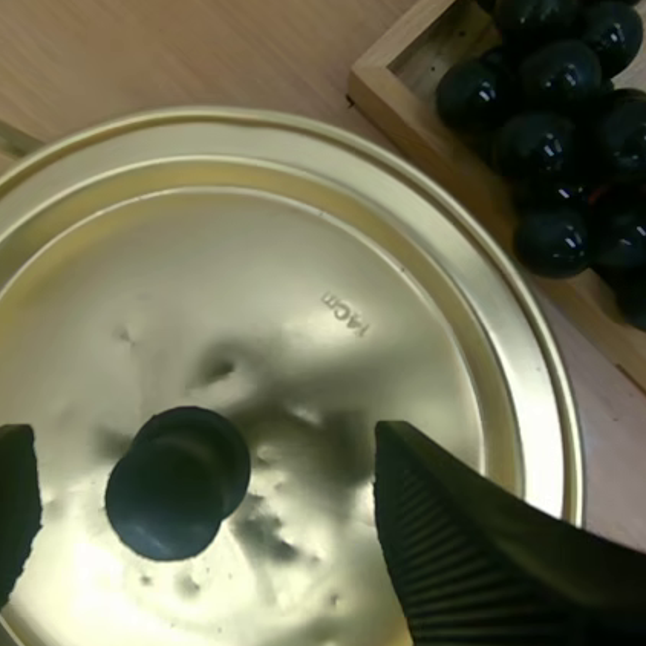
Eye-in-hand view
### After a quarter turn to the right, which edge would the knob be closer to, the bottom or top?
top

### Counting pixel columns from the left edge, does the knob come before the middle column?
yes

